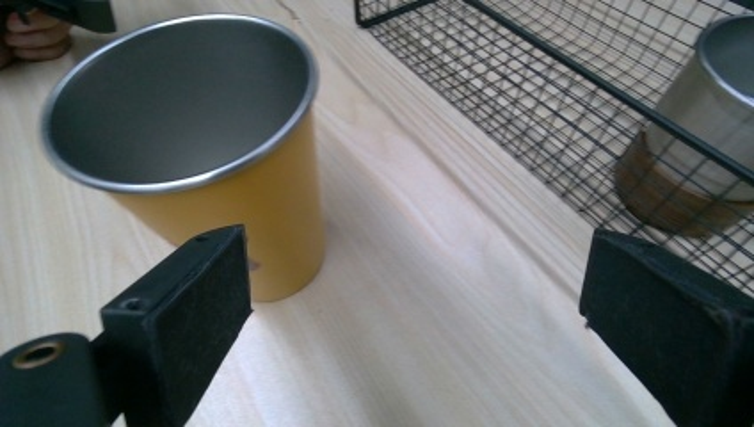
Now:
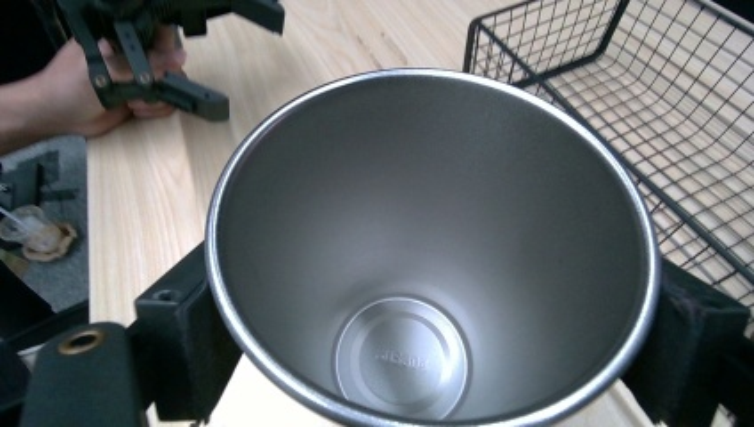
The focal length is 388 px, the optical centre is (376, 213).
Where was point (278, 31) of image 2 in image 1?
out of view
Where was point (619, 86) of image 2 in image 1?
[501, 0]
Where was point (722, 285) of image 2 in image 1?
[593, 138]
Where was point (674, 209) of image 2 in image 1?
[524, 34]
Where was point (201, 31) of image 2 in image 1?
out of view
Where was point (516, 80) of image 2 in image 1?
[410, 4]
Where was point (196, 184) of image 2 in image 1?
hidden
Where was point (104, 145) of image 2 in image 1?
out of view
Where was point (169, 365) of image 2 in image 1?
on the gripper
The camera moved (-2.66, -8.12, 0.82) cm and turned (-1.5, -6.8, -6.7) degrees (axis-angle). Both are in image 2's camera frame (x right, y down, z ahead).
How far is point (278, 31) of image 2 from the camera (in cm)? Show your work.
Same point in image 1: out of view, so can't triangulate
Estimated depth ≈ 29.9 cm
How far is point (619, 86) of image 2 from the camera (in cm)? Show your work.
Same point in image 1: (501, 0)
Lens distortion: small
With the camera's turn undone = (501, 0) rotated by (1.5, 6.8, 6.7) degrees = (583, -5)
Parallax in y = -5 - 86 = -91 px
Pixels from centre = -5 - 213 = -218 px
Depth = (focal length * move down - pixels from centre * move ahead) / parallax = (388 * (-8.12) - (-218) * 0.82) / (-91) = (-3150.56 - (-178.76)) / (-91) = -2971.8 / (-91) = 32.7 cm
